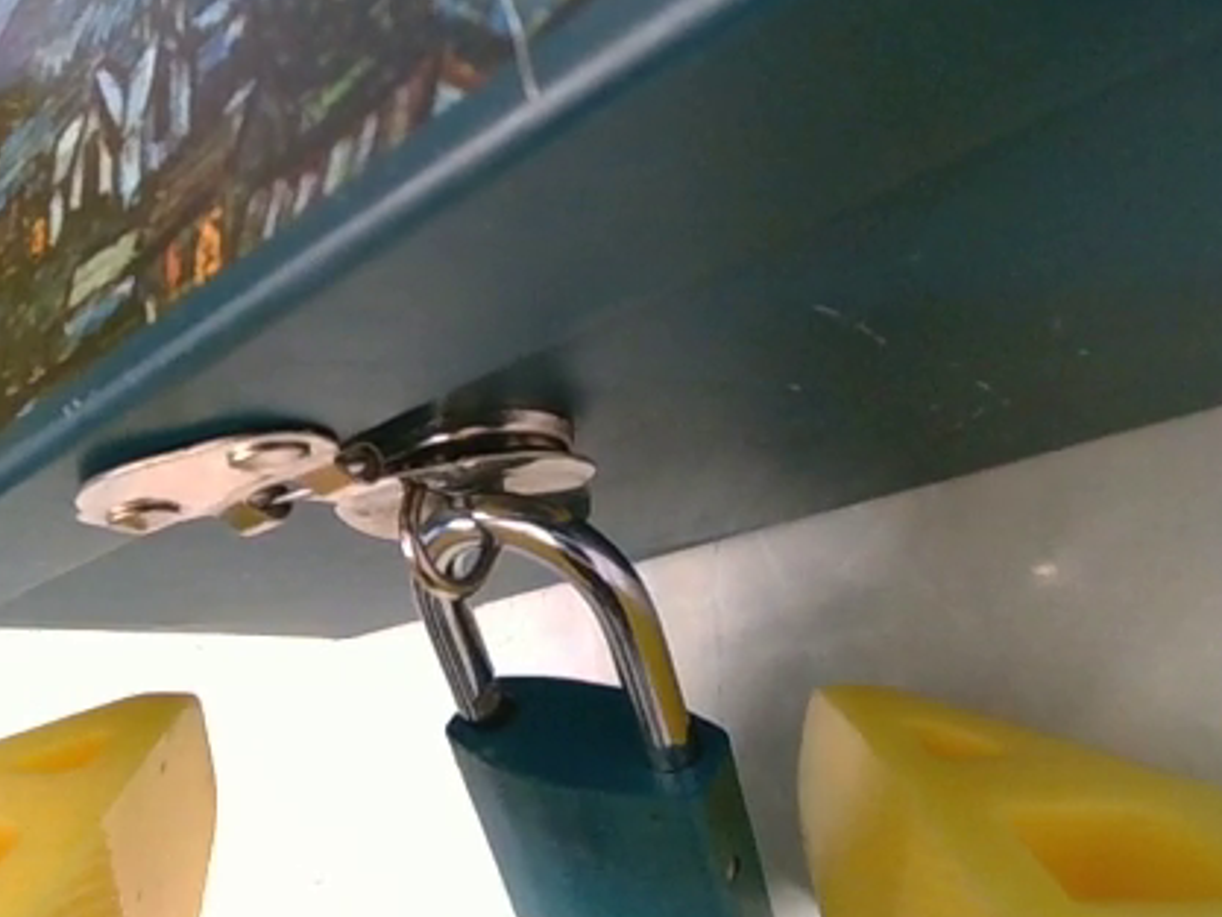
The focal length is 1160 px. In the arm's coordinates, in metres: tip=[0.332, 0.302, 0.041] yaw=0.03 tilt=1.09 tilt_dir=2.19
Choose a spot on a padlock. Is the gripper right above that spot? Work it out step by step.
Padlock: at (622, 839)
Going straight down, the gripper lands at: (515, 748)
Error right in the image ≈ 0.008 m
Error up in the image ≈ -0.006 m
Image right, in the arm's axes = (cos(yaw), sin(yaw)) = (cos(0.03), sin(0.03)) = (1.000, 0.030)
Image up, in the arm's axes = (-sin(yaw), cos(yaw)) = (-0.030, 1.000)
Move = error right × image right + error up × image up = 0.008 × (1.000, 0.030) + (-0.006) × (-0.030, 1.000) = (0.008, -0.006) m
New position = tip + move = (0.332, 0.302) + (0.008, -0.006) = (0.340, 0.296) m
Distance to move = √(0.008² + (-0.006)²) = 0.010 m
Lined up (within 0.02 m)? 0.010 < 0.02, so yes
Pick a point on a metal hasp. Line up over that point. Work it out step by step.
Metal hasp: at (297, 479)
Going straight down, the gripper lands at: (515, 748)
Error right in the image ≈ 0.012 m (measured parallel to the ground, though from here the point appears left of the landing spot)
Error up in the image ≈ 0.016 m
Image right, in the arm's axes = (cos(yaw), sin(yaw)) = (cos(0.03), sin(0.03)) = (1.000, 0.030)
Image up, in the arm's axes = (-sin(yaw), cos(yaw)) = (-0.030, 1.000)
Move = error right × image right + error up × image up = 0.012 × (1.000, 0.030) + 0.016 × (-0.030, 1.000) = (0.012, 0.016) m
New position = tip + move = (0.332, 0.302) + (0.012, 0.016) = (0.344, 0.318) m
Distance to move = √(0.012² + 0.016²) = 0.02000 m
Lined up to begin with (within 0.02 m)? 0.02000 ≥ 0.02, so no
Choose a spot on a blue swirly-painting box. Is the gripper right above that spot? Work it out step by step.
Blue swirly-painting box: at (792, 48)
Going straight down, the gripper lands at: (515, 748)
Error right in the image ≈ 0.056 m
Error up in the image ≈ 0.020 m
Image right, in the arm's axes = (cos(yaw), sin(yaw)) = (cos(0.03), sin(0.03)) = (1.000, 0.030)
Image up, in the arm's axes = (-sin(yaw), cos(yaw)) = (-0.030, 1.000)
Move = error right × image right + error up × image up = 0.056 × (1.000, 0.030) + 0.020 × (-0.030, 1.000) = (0.055, 0.022) m
New position = tip + move = (0.332, 0.302) + (0.055, 0.022) = (0.387, 0.324) m
Distance to move = √(0.055² + 0.022²) = 0.059 m
Lined up (within 0.02 m)? 0.059 ≥ 0.02, so no
